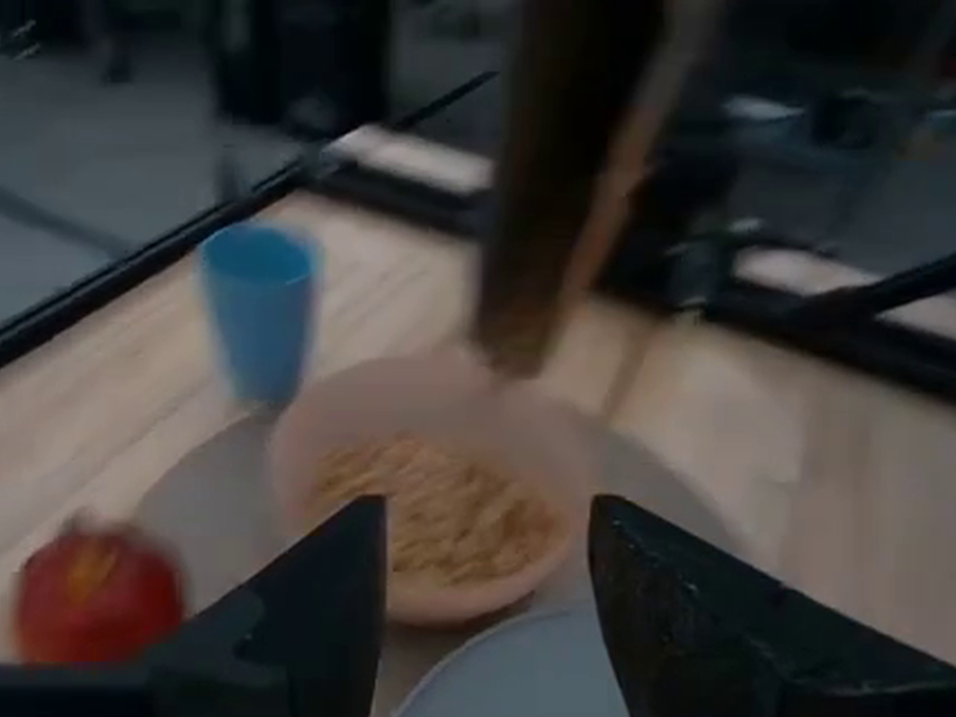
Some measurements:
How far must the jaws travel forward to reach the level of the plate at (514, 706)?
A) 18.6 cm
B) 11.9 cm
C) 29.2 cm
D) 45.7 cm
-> A
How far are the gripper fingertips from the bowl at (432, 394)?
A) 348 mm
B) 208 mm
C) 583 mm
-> A
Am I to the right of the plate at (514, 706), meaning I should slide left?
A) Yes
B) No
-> B
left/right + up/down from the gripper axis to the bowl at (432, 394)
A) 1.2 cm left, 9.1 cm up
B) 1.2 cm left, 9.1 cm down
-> B
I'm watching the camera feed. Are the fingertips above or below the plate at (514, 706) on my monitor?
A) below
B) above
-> B
